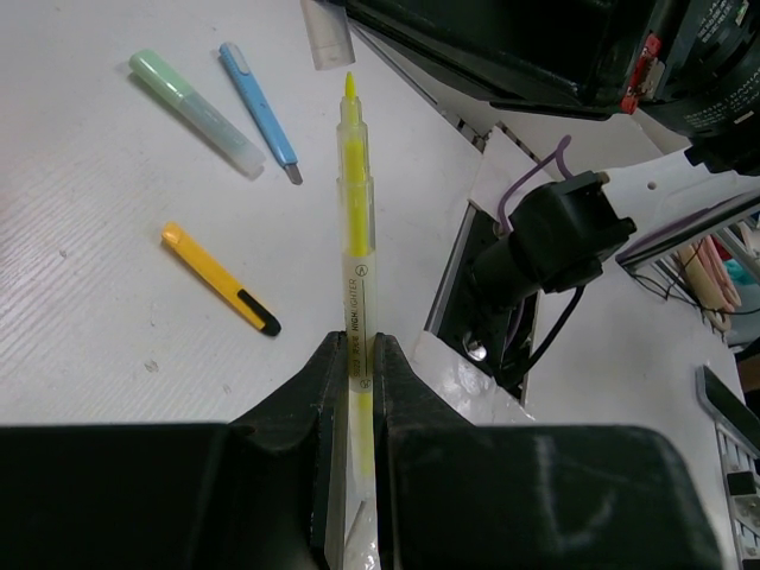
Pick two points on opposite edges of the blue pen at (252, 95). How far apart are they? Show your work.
Actual span ≈ 14.3 cm
Opposite edges: (223, 43), (301, 183)
Span in the image = √((301 - 223)² + (183 - 43)²) = 160 px
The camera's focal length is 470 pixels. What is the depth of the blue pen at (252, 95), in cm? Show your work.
Depth = focal length · actual span / span in the image = 470 · 14.3 / 160 = 42.0 cm
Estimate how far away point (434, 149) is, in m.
0.56
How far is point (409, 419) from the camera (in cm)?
7.9
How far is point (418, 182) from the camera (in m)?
0.51
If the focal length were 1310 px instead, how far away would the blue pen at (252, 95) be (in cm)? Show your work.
Depth = focal length · actual span / span in the image = 1310 · 14.3 / 160 = 117.1 cm
